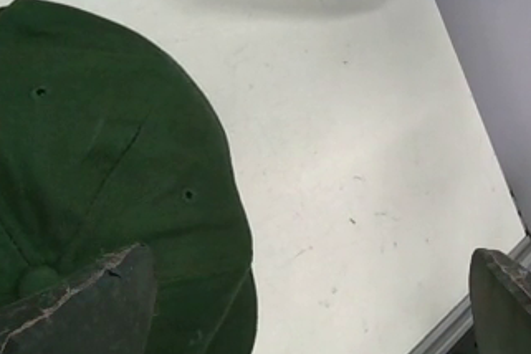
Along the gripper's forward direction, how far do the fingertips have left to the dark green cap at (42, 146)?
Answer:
0.076m
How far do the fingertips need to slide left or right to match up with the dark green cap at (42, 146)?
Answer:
Left by 0.099m
